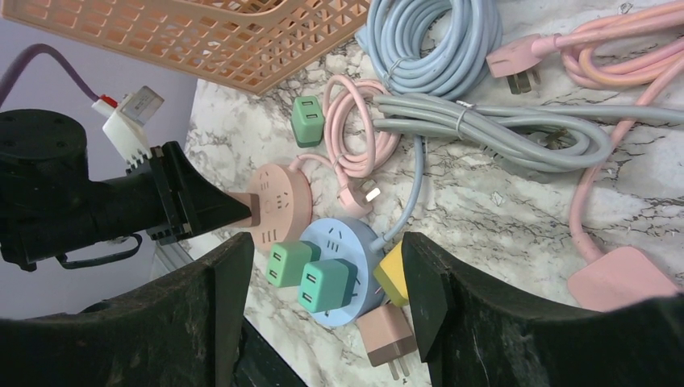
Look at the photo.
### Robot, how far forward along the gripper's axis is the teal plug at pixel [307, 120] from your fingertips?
21.9 cm

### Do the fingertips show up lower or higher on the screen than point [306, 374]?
Higher

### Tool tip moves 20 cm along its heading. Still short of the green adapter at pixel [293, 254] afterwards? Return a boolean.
False

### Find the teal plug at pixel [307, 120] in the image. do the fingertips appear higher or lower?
Lower

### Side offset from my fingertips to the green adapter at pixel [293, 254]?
4.1 cm left

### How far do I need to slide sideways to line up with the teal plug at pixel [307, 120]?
3.0 cm left

